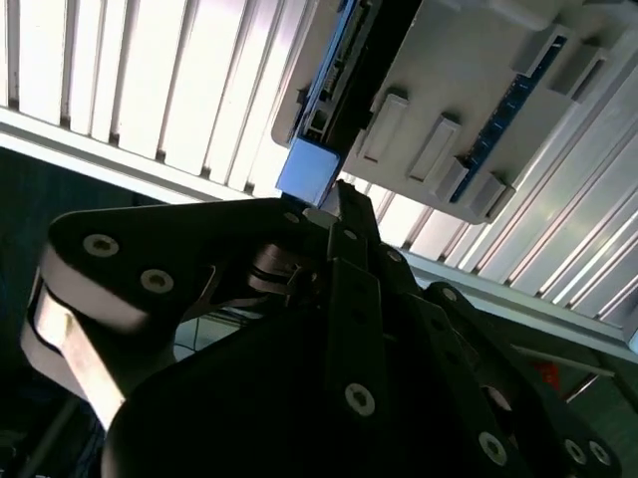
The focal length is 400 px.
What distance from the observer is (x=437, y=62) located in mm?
286

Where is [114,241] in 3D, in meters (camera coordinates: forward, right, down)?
(0.081, -0.042, 0.001)

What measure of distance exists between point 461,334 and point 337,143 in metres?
0.095

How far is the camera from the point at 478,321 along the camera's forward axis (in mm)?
116

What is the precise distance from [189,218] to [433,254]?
1.056 feet

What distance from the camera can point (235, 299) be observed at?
110 mm

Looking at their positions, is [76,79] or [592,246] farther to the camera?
[592,246]

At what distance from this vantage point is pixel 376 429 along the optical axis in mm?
64

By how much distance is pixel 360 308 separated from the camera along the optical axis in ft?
0.295

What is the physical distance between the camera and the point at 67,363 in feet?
0.275

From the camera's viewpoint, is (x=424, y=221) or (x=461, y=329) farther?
(x=424, y=221)

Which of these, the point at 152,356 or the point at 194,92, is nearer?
the point at 152,356

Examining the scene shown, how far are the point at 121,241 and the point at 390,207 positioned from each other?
0.977 feet

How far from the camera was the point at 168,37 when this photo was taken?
28.9 centimetres

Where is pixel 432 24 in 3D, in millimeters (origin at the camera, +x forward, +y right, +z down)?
(274, 80, -148)

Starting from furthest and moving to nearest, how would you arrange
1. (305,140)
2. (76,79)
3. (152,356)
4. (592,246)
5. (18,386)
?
(18,386), (592,246), (76,79), (305,140), (152,356)

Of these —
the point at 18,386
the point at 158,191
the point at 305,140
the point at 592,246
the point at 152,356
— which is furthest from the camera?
the point at 18,386

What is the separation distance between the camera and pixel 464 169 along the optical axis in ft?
1.007

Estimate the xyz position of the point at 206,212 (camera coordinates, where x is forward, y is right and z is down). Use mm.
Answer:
(104, -29, -6)

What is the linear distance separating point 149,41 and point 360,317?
29.4 cm

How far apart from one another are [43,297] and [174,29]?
0.269 m

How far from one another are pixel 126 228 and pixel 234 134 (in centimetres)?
25.7

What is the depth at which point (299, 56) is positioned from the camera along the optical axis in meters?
0.289
